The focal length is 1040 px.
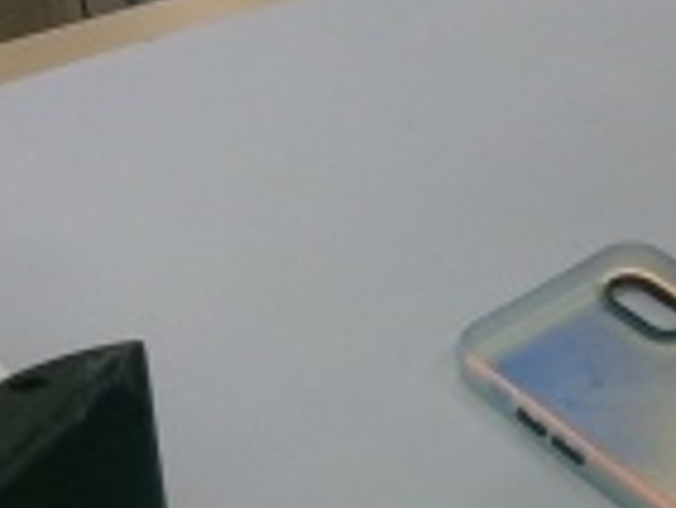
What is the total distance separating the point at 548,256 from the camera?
1.042 feet

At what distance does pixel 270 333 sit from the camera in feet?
0.97

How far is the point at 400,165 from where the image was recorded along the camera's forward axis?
374 mm

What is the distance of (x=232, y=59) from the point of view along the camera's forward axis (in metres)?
0.46

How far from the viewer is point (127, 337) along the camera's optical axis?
0.30 metres

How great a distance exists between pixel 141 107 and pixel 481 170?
0.468 feet

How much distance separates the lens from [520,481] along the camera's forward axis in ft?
0.78

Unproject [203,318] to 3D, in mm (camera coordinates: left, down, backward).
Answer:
(36, 19, -306)

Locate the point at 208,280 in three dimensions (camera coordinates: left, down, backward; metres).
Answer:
(0.036, 0.008, -0.321)

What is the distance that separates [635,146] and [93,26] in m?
0.30

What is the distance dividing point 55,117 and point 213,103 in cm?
5.9

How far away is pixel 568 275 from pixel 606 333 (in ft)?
0.10

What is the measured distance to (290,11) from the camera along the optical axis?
507 millimetres

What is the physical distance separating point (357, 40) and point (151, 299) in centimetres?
20.0

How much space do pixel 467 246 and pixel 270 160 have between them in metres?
0.09

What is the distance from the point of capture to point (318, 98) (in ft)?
1.39

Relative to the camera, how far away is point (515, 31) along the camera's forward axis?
1.534 feet

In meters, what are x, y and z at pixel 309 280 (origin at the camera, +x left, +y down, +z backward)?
(0.007, 0.008, -0.317)
